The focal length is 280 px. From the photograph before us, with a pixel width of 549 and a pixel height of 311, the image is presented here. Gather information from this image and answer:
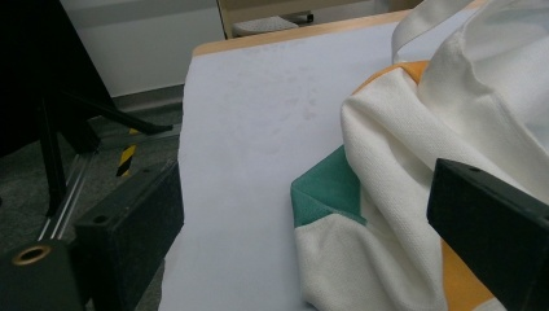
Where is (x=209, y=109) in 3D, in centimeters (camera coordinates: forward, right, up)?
(28.6, -6.6, 4.6)

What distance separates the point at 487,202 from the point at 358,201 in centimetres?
9.0

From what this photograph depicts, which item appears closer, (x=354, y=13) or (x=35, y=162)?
(x=35, y=162)

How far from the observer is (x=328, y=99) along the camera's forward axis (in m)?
0.28

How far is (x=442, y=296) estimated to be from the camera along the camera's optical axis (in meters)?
0.11

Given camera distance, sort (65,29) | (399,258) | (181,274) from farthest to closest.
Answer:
(65,29) > (181,274) > (399,258)

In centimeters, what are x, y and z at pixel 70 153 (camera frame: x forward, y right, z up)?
(124.0, -90.6, 0.5)

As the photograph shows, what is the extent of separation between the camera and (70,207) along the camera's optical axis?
3.333 feet

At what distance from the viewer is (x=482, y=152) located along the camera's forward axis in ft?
0.42

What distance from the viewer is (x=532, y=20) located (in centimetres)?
21.8

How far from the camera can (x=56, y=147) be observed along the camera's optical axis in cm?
105.5

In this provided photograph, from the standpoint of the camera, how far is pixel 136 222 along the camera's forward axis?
66mm

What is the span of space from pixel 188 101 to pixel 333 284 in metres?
0.24

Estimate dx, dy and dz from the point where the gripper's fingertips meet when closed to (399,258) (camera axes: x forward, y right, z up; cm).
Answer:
(1.0, 4.4, -3.9)

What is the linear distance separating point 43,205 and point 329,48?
4.044ft

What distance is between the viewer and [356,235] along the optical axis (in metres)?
0.14

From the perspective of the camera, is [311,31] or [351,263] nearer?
[351,263]

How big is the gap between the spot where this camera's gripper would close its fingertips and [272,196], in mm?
91

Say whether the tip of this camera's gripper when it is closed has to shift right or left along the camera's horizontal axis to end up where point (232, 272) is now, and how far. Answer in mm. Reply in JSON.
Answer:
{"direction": "left", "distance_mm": 35}

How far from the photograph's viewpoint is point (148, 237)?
2.80 inches

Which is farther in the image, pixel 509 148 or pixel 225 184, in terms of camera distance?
pixel 225 184

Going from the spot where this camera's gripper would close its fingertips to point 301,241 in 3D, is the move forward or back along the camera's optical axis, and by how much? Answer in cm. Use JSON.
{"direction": "forward", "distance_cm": 3.7}

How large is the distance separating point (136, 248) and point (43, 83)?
50.97 inches

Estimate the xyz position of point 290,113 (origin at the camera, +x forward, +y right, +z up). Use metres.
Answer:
(0.267, 0.016, 0.039)

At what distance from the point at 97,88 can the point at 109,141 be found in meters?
0.25

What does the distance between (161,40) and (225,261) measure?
134.7cm

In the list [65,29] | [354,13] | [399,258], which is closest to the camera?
[399,258]
